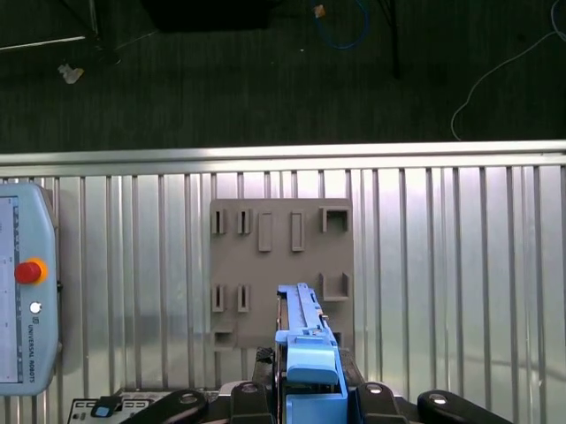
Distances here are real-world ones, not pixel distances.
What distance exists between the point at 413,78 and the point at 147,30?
1.044m

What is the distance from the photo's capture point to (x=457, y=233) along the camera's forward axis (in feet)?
1.691

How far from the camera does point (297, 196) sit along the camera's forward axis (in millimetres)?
516

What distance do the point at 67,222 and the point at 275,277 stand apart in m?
0.323

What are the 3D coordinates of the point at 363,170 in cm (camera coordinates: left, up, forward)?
(-11.9, 6.7, 51.6)

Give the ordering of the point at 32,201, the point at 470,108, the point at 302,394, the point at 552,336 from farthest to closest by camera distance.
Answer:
1. the point at 470,108
2. the point at 552,336
3. the point at 32,201
4. the point at 302,394

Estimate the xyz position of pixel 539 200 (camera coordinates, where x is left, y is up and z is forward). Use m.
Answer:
(-0.381, 0.024, 0.515)

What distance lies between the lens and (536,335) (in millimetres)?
515

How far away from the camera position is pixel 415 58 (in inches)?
52.54

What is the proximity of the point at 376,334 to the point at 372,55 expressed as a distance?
3.801 ft

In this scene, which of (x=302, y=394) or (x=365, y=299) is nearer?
(x=302, y=394)

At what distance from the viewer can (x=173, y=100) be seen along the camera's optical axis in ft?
4.403

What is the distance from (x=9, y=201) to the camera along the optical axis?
1.581 feet

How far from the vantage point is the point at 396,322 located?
51.6cm

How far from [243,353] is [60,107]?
1.316 metres

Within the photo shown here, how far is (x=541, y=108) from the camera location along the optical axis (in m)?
1.336

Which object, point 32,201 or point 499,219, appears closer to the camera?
point 32,201

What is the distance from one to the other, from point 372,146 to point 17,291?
1.782 ft

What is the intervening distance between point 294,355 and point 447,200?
0.465m

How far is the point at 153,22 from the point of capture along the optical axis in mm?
1340

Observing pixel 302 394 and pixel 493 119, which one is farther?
pixel 493 119

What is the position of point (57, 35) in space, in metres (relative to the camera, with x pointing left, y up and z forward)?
(0.883, 0.706, 1.350)

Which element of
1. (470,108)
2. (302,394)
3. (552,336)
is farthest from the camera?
(470,108)
